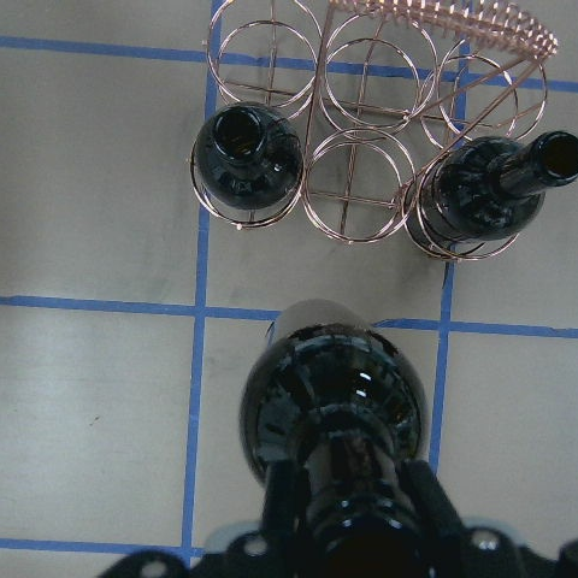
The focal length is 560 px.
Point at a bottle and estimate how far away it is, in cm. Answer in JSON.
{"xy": [248, 145], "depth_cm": 27.4}
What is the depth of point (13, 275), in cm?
52.2
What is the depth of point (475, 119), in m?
0.53
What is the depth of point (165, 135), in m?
0.52
